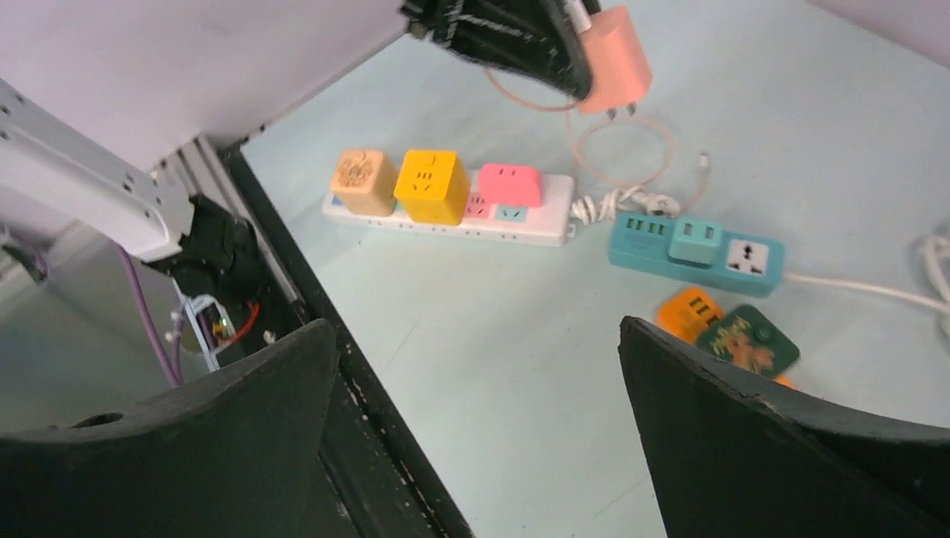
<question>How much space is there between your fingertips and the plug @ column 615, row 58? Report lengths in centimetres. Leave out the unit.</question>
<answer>17.0</answer>
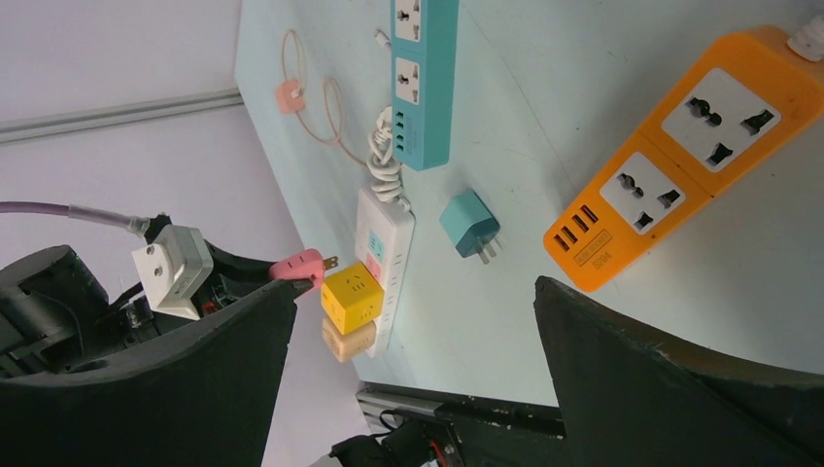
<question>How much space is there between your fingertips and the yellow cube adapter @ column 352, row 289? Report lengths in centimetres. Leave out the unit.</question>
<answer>39.0</answer>
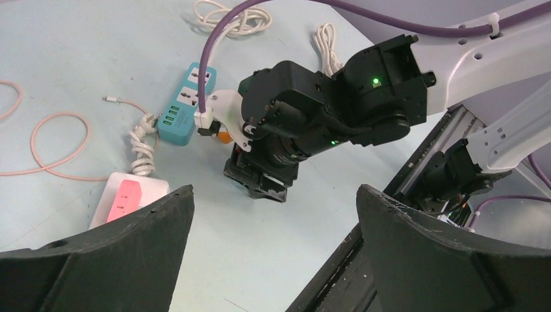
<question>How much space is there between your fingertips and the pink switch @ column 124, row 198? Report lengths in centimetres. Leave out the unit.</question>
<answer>24.2</answer>
